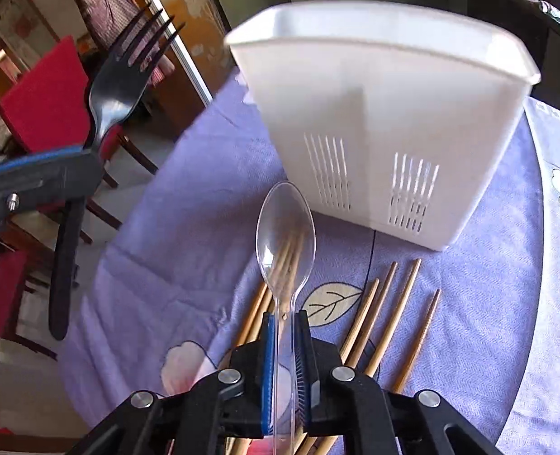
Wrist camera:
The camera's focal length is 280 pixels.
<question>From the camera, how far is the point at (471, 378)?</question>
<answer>129 millimetres</answer>
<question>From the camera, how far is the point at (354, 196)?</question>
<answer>172 millimetres</answer>
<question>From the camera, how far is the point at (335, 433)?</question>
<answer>61 millimetres</answer>
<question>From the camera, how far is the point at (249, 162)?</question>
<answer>276 millimetres</answer>
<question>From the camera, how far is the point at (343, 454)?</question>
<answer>128 millimetres</answer>
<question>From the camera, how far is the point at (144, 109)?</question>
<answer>1968 millimetres</answer>
